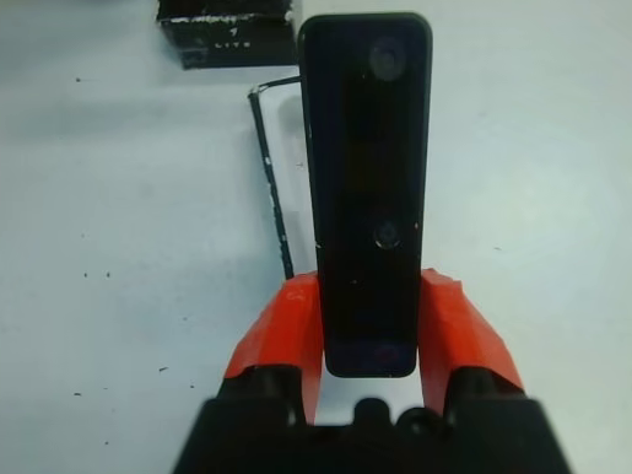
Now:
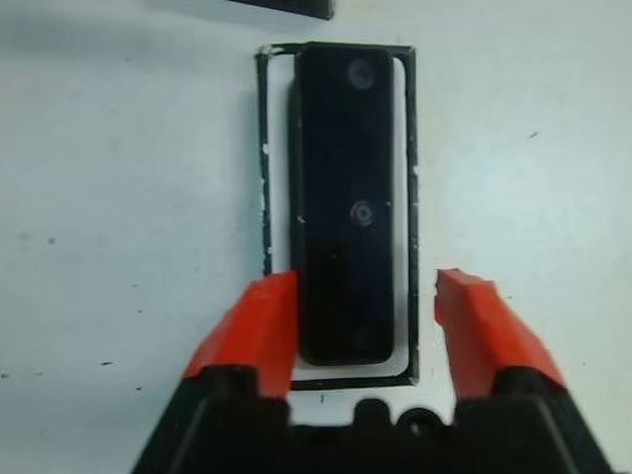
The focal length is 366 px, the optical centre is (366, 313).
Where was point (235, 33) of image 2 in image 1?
[229, 90]
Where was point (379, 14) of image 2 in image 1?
hidden
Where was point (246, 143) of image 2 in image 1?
[251, 167]
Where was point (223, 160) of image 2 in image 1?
[235, 185]
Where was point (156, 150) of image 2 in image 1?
[181, 189]
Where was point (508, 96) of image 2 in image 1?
[457, 85]
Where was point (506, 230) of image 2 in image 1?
[482, 190]
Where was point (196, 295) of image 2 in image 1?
[230, 298]
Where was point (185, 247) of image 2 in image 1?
[215, 260]
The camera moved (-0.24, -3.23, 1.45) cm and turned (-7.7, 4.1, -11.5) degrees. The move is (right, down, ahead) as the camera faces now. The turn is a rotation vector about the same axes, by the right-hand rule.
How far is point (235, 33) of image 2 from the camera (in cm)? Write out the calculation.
Match in image 1: (229, 90)
Lens distortion: small
With the camera's turn undone = (229, 90) rotated by (7.7, -4.1, 11.5) degrees = (242, -21)
Disparity in y = -21 - 33 = -54 px
Pixels from centre = -21 - 313 = -334 px
Depth = (focal length × move down - pixels from centre × move ahead) / disparity = (366 × (-3.23) - (-334) × 1.45) / (-54) = (-1182.18 - (-484.3)) / (-54) = -697.88 / (-54) = 12.9 cm
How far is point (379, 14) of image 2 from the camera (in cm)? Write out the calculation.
Match in image 1: hidden, so can't triangulate
Depth ≈ 13.2 cm
